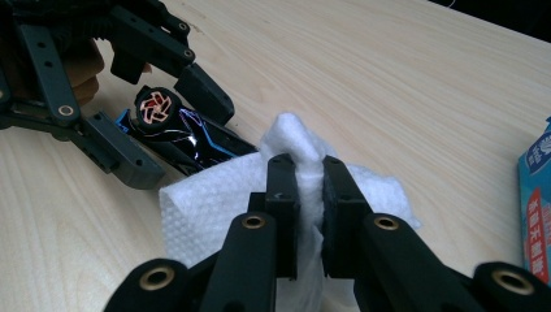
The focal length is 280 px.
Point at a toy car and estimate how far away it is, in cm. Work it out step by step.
Position in the image: (191, 142)
Edge pixels: (168, 163), (199, 115)
Size in pixels = √((199 − 168)² + (163 − 115)²) = 57 px
Physical size ≈ 3.1 cm
Distance = focal length × physical size ÷ size in pixels = 280 × 3.1 ÷ 57 = 15.2 cm
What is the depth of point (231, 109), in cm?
17.8
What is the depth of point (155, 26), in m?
0.179
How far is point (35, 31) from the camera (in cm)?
13.1
